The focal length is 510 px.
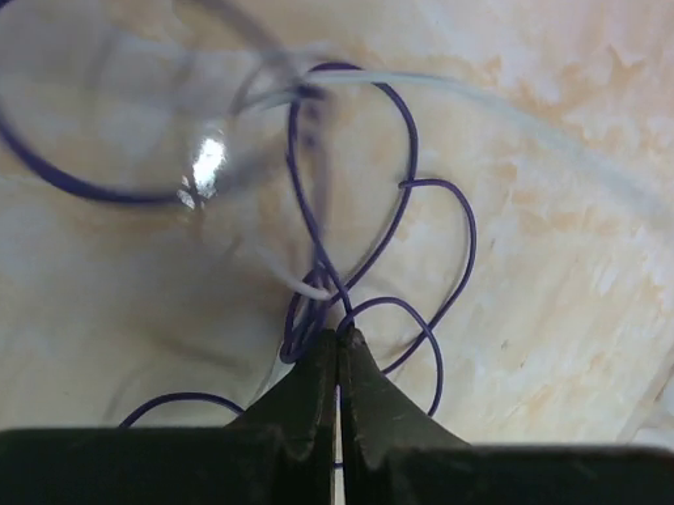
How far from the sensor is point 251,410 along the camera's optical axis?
0.286ft

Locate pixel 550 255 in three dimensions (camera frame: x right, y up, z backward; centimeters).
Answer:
(8.5, -0.1, -20.4)

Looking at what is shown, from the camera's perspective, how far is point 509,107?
15.8 cm

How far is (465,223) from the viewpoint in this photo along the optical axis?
0.166 meters

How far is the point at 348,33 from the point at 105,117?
0.185 feet

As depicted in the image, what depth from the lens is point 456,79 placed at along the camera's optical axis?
14.2cm

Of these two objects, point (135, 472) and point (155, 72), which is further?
point (155, 72)

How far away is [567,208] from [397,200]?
0.089 metres

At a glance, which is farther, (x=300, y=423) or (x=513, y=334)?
(x=513, y=334)

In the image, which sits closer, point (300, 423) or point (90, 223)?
point (300, 423)

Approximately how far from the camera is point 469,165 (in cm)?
15.8

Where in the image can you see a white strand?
[460,92]

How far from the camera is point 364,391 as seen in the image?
9.5cm

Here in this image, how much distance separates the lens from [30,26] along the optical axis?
0.277ft

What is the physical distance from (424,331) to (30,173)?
127mm

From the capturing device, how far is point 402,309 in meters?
0.165

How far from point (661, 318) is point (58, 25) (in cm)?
33.7

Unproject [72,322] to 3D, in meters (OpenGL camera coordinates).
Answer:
(-0.055, -0.015, -0.106)
